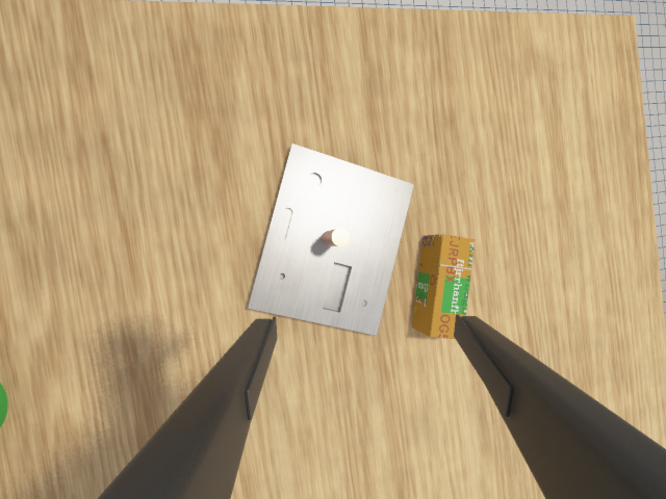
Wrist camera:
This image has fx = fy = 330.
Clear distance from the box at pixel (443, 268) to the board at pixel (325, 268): 4 cm
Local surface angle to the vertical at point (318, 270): 90 degrees
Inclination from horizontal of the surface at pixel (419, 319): 90 degrees
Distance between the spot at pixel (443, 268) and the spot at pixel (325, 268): 14 cm
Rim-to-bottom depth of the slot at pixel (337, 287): 1 cm
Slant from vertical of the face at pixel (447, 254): 90 degrees
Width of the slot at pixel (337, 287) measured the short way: 2 cm
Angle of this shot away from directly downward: 13 degrees
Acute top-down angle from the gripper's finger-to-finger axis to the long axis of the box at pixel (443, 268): 82 degrees
